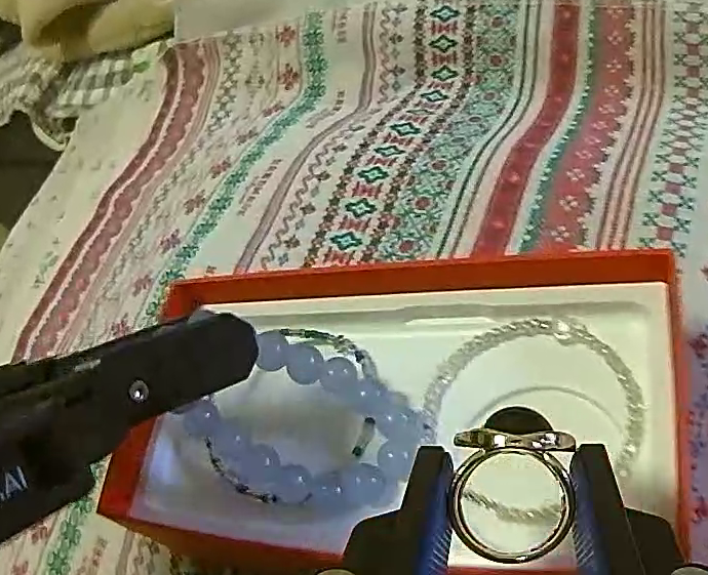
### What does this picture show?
A gripper holds a silver-coloured ring above a red-edged box with beaded bracelets in it, on a patterned cloth.

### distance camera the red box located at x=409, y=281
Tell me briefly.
Depth: 203mm.

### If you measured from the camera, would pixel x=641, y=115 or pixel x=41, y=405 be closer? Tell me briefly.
Pixel x=41, y=405 is the nearer one.

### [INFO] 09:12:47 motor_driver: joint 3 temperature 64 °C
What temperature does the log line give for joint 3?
64 °C

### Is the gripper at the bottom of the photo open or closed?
It is closed on a shiny ring, with the jaws held apart by it.

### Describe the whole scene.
An open red box with a white inside sits on a white cloth with red, green and dark patterned stripes. Inside it are a pale blue beaded bracelet, a thin strand of small dark and clear beads, and a clear, sparkly bracelet. Black gripper jaws hold a shiny ring in the foreground, and another black device reaches in from the left.

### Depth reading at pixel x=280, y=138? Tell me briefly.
The camera is 365mm from pixel x=280, y=138.

